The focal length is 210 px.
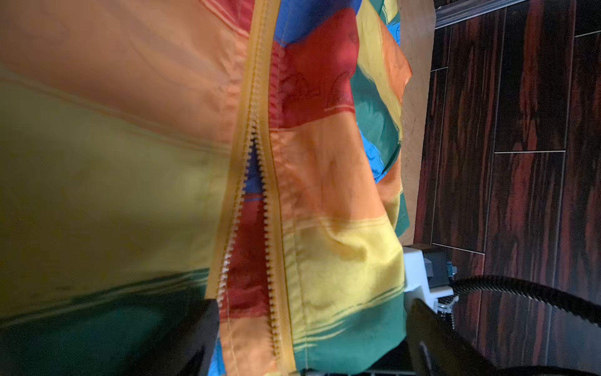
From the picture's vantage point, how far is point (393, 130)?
223 millimetres

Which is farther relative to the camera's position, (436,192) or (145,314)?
(436,192)

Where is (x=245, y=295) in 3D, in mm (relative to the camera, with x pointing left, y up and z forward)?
(33, -50, 110)

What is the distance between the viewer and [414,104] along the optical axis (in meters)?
0.439

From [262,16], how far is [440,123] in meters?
0.608

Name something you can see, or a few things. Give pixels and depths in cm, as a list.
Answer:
- hem (351,328): 12.3 cm

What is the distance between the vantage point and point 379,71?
219 mm

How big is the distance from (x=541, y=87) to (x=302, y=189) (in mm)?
658

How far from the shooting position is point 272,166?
11.8 centimetres

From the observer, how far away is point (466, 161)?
53.5 centimetres

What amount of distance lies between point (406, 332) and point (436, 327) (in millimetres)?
24

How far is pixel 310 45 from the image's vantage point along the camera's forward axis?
0.407ft

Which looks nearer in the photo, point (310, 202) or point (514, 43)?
point (310, 202)

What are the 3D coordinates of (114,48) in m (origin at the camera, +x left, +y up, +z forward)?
(0.062, 0.043, 0.067)

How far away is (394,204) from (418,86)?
0.329 meters

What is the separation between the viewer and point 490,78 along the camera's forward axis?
52.0cm

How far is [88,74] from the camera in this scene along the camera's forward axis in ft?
0.209
